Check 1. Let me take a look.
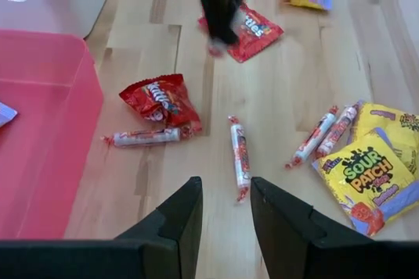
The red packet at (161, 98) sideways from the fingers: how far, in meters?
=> Left by 0.053 metres
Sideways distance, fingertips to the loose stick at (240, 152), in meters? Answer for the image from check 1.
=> Right by 0.023 metres
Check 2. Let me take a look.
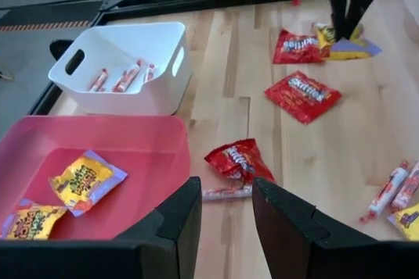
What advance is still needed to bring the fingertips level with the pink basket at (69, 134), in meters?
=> 0.250 metres
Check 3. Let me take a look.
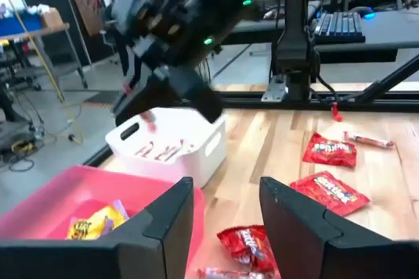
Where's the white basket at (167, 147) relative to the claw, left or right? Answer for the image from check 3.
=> Left
